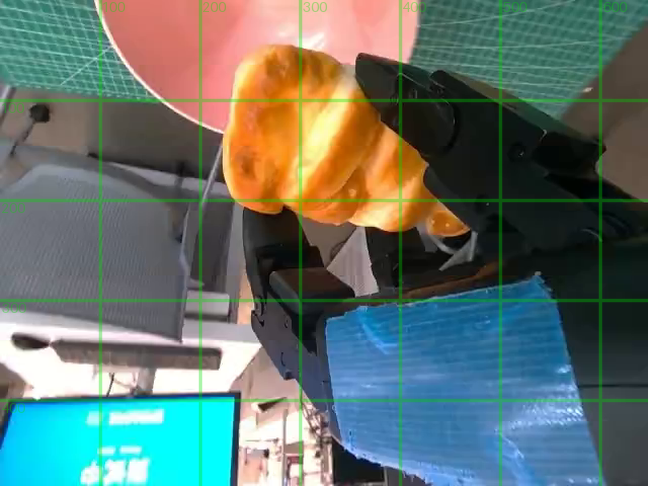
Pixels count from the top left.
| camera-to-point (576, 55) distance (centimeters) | 37.3 |
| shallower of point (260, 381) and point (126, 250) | point (126, 250) |
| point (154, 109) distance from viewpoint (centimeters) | 124.9 |
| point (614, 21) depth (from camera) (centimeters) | 34.4 |
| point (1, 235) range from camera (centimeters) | 75.7 |
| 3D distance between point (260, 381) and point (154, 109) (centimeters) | 176.7 |
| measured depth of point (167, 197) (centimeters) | 97.8 |
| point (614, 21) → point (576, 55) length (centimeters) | 3.5 |
